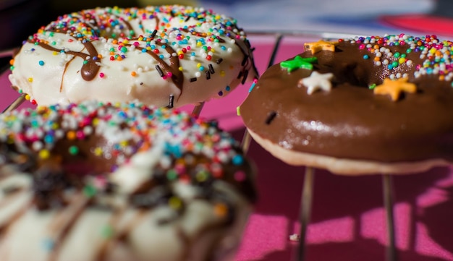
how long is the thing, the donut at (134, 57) Measured end to end, the donut at (134, 57) is approximately 0.079 m.
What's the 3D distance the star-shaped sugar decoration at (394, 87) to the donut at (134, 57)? Taking depth into account, the star-shaped sugar decoration at (394, 87) and the donut at (134, 57) are 0.082 m apart.
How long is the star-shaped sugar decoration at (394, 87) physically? Tip to tip, the star-shaped sugar decoration at (394, 87) measures about 0.012 m.
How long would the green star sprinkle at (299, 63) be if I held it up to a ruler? Taking its longest dimension, the green star sprinkle at (299, 63) measures about 0.012 m.
